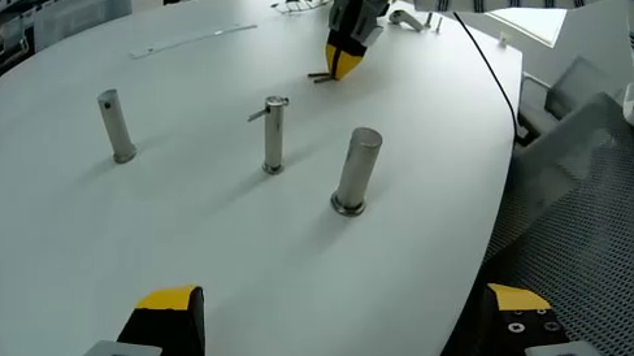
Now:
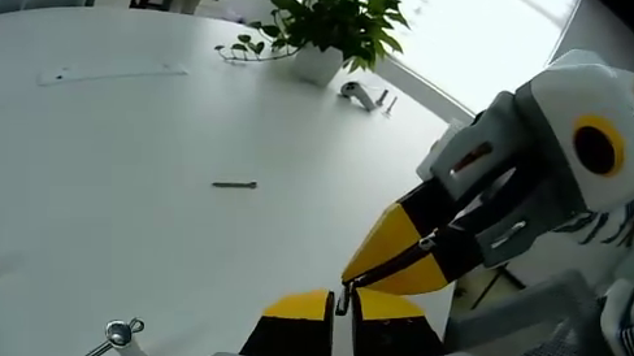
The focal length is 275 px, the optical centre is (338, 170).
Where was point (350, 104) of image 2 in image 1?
[401, 29]
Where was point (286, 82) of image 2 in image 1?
hidden
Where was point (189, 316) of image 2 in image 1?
[309, 139]
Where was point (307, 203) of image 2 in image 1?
[381, 82]
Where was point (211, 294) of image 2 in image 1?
[323, 127]
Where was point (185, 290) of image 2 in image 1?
[303, 127]
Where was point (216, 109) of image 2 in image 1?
[292, 41]
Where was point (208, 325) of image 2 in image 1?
[324, 143]
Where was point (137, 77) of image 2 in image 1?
[217, 36]
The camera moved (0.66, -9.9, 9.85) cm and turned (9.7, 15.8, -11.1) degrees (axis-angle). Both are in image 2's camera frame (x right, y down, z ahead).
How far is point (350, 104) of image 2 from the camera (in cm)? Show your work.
In image 1: (401, 29)
Lens distortion: too large to triangulate
Depth ≈ 79.8 cm
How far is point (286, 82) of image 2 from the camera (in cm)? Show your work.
In image 1: hidden, so can't triangulate
Depth ≈ 67.5 cm
